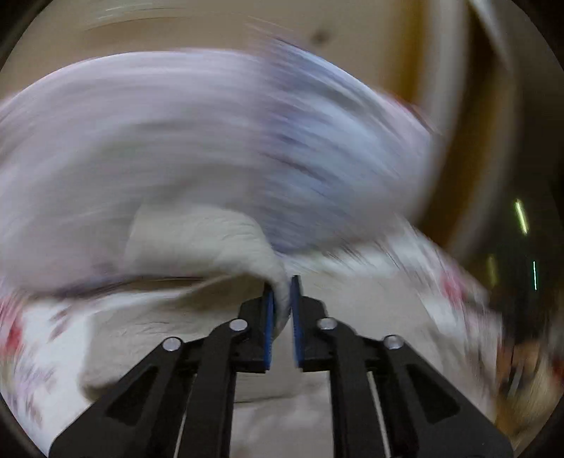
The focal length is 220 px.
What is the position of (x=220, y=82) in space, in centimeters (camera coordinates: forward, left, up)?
(20.4, 7.1, 17.5)

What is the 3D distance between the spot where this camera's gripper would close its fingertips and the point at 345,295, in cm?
21.2

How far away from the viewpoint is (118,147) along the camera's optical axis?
0.567ft

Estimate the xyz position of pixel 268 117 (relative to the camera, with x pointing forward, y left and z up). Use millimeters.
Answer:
(266, 17, 154)

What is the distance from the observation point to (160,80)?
0.168m

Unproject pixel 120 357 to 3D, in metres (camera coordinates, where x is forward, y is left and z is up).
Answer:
(0.159, 0.177, -0.140)

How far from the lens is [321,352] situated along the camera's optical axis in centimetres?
6.7

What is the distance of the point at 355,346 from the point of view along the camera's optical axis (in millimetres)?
64

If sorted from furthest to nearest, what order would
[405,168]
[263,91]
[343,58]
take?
[343,58] > [405,168] > [263,91]

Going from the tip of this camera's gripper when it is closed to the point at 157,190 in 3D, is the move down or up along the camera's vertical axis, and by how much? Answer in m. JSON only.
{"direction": "up", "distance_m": 0.082}

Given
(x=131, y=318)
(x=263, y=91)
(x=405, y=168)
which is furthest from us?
(x=405, y=168)

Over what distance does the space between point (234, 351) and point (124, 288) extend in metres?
0.262

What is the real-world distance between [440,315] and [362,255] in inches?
7.68

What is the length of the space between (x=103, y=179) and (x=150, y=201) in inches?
2.63

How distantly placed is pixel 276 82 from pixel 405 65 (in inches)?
22.99

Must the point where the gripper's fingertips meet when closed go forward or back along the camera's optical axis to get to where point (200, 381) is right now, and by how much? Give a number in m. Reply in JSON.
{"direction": "back", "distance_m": 0.082}

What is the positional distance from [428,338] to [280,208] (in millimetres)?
313

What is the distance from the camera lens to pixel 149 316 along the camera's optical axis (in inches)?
8.47

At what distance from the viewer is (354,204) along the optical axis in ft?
1.281

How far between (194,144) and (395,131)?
363 millimetres

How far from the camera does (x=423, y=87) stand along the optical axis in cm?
50.6

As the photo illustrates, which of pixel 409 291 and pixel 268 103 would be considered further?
pixel 409 291

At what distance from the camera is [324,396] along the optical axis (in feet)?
0.572

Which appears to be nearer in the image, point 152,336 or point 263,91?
point 152,336

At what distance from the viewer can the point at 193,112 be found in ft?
0.660

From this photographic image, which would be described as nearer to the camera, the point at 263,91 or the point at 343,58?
the point at 263,91

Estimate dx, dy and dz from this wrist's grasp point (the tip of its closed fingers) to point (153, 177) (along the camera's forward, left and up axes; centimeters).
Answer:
(7.8, 14.4, 9.6)
